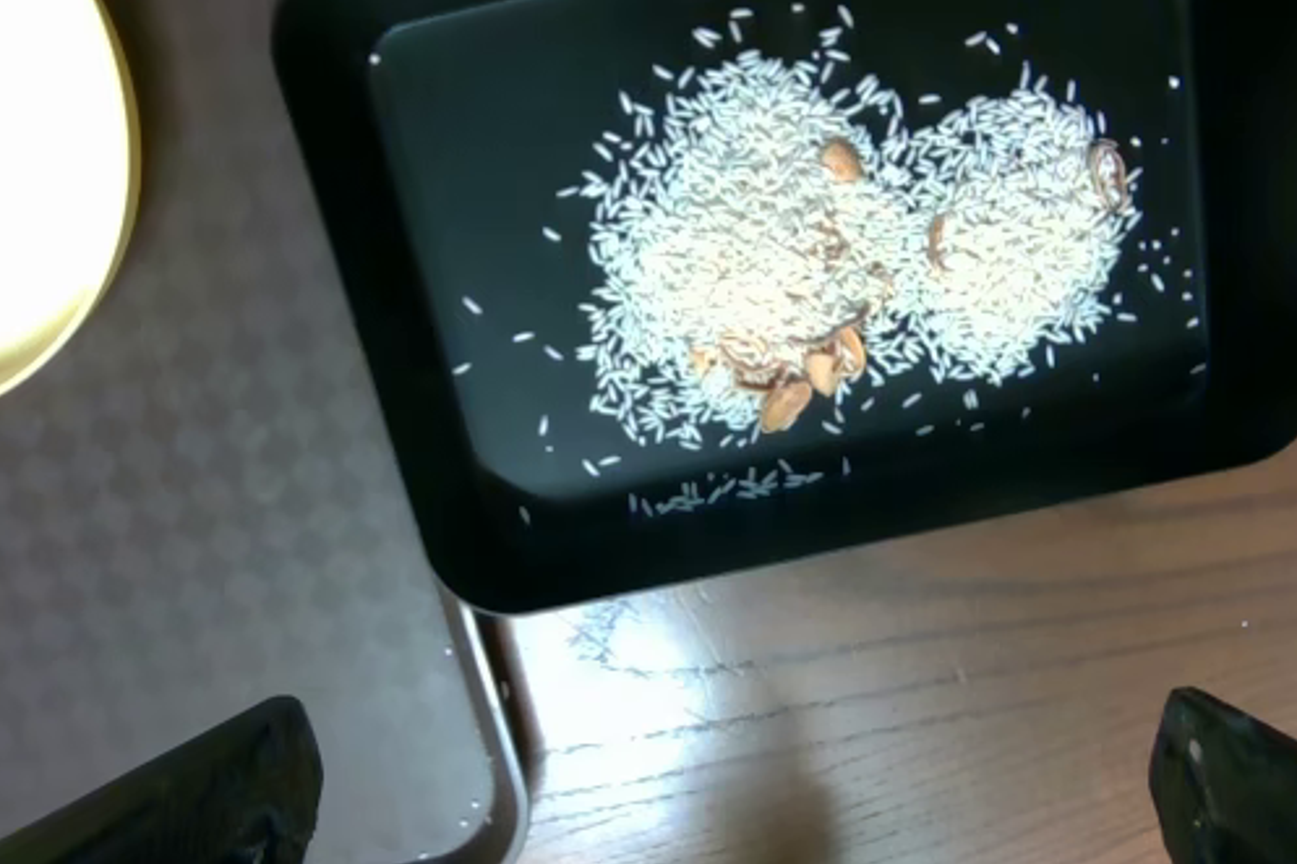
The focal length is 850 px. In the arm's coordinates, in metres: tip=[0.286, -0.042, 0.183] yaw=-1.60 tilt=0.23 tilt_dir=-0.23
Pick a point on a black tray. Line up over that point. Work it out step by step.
Black tray: pixel (450, 87)
Going straight down, the gripper lands at: (693, 442)
Offset right in the picture: about -0.074 m
Offset up in the picture: about 0.110 m
Picture right, in the arm's axes = (cos(yaw), sin(yaw)) = (cos(-1.60), sin(-1.60)) = (-0.029, -1.000)
Picture up, in the arm's axes = (-sin(yaw), cos(yaw)) = (1.000, -0.029)
Move = offset right * picture right + offset up * picture up = -0.074 * (-0.029, -1.000) + 0.110 * (1.000, -0.029) = (0.112, 0.071) m
New position = tip + move = (0.286, -0.042) + (0.112, 0.071) = (0.398, 0.029) m
Length of the move = sqrt(0.112^2 + 0.071^2) = 0.133 m
Lined up before moving (within 0.02 m)? 0.133 >= 0.02, so no
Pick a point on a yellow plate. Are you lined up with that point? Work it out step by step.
Yellow plate: pixel (14, 147)
Going straight down, the gripper lands at: (693, 442)
Offset right in the picture: about -0.205 m
Offset up in the picture: about 0.091 m
Picture right, in the arm's axes = (cos(yaw), sin(yaw)) = (cos(-1.60), sin(-1.60)) = (-0.029, -1.000)
Picture up, in the arm's axes = (-sin(yaw), cos(yaw)) = (1.000, -0.029)
Move = offset right * picture right + offset up * picture up = -0.205 * (-0.029, -1.000) + 0.091 * (1.000, -0.029) = (0.097, 0.202) m
New position = tip + move = (0.286, -0.042) + (0.097, 0.202) = (0.383, 0.160) m
Length of the move = sqrt(0.097^2 + 0.202^2) = 0.224 m
Lined up (within 0.02 m)? 0.224 >= 0.02, so no
